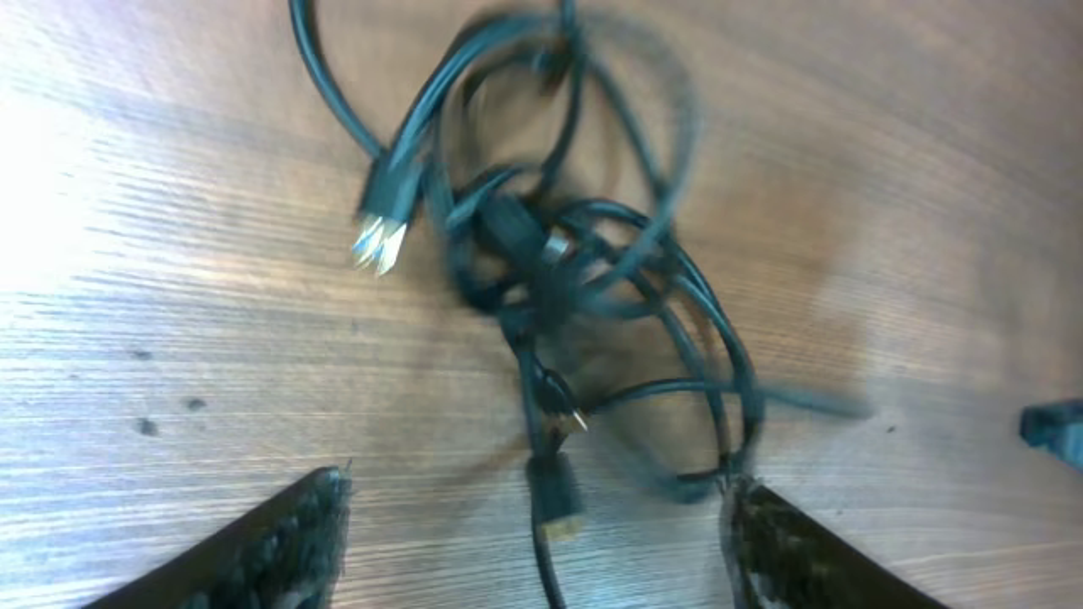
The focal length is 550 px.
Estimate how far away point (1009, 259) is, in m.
0.39
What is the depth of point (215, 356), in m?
0.17
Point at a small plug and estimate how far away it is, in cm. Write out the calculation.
Pixel: (550, 479)
Opposite edges: (548, 455), (563, 540)
Size in the image = √((563 − 548)² + (540 − 455)²) = 86 px
Real size ≈ 3.9 cm
Distance = focal length × real size / size in the image = 550 × 3.9 / 86 = 24.9 cm
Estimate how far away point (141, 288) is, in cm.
16.5
